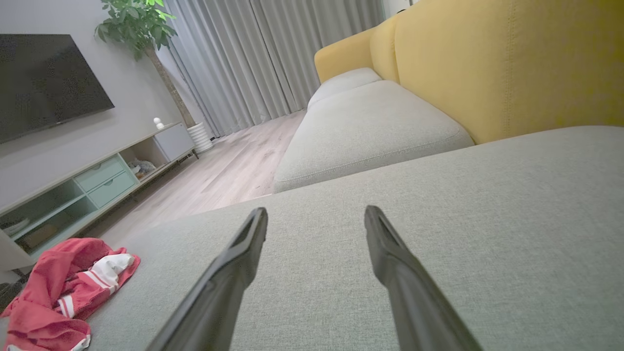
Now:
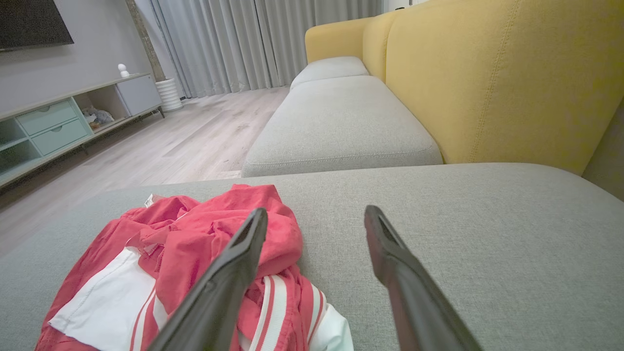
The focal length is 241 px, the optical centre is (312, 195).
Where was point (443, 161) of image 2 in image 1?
[474, 142]
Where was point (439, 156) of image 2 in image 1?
[469, 139]
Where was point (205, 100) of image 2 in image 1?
[232, 136]
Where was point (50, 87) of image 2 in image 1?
[99, 148]
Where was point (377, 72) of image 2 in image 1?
[390, 76]
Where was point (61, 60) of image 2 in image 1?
[106, 123]
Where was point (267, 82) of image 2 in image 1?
[286, 109]
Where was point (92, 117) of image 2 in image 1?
[137, 168]
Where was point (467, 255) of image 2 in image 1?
[517, 227]
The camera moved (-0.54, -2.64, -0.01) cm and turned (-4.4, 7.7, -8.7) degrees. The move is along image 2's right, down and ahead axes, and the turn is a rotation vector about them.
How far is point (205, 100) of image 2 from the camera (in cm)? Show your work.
In image 1: (232, 136)
Lens distortion: small
Without the rotation = (232, 136) rotated by (4.4, -7.7, 8.7) degrees = (204, 97)
Shift in y = 97 - 100 = -3 px, too small to triangulate
Depth by eye ≈ 343.6 cm
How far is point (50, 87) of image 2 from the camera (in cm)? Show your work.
In image 1: (99, 148)
Lens distortion: too large to triangulate
Depth by eye ≈ 191.8 cm
